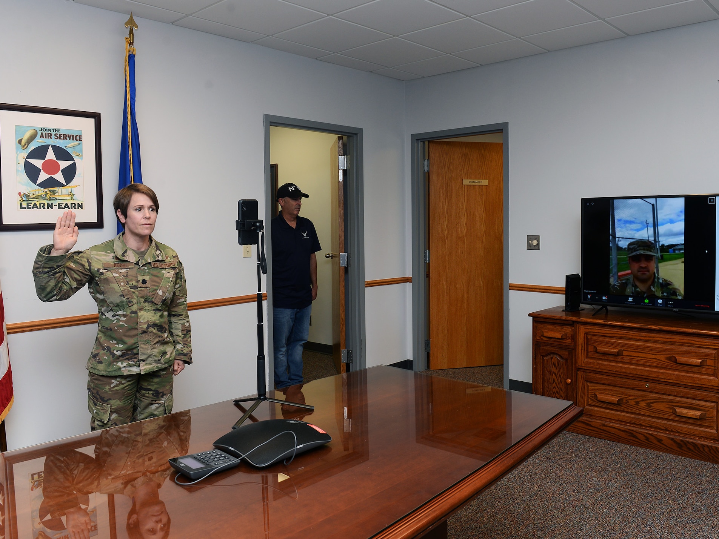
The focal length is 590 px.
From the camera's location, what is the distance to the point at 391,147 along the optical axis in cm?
504

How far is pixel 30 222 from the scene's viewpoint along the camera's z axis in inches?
116

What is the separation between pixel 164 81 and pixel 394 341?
2.84m

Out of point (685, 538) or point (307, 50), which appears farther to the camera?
point (307, 50)

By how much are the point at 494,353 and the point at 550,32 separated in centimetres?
284

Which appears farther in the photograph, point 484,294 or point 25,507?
point 484,294

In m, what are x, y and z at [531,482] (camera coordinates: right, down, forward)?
(0.87, 1.08, 2.98)

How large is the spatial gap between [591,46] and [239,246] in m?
2.78

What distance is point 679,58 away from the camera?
12.1 feet

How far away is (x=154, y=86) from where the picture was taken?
11.3ft

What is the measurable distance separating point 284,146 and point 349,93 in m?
1.49

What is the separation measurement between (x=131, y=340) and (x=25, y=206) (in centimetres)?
101

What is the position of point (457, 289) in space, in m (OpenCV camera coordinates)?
(0.87, 0.18, 5.25)

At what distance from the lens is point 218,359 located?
3811 millimetres

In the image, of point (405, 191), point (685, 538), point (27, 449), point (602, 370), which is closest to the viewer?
point (27, 449)

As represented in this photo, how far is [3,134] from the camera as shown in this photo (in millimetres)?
2849

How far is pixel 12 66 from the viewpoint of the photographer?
2.88 meters

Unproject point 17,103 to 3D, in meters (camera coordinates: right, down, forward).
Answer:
(-1.71, -0.83, 2.91)

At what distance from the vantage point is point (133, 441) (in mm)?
1603

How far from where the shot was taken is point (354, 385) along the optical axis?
221 centimetres

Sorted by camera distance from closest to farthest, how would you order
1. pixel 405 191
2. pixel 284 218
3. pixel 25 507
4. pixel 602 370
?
pixel 25 507 → pixel 602 370 → pixel 284 218 → pixel 405 191

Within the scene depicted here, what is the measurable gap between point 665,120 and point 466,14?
148 cm

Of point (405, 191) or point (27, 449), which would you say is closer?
point (27, 449)
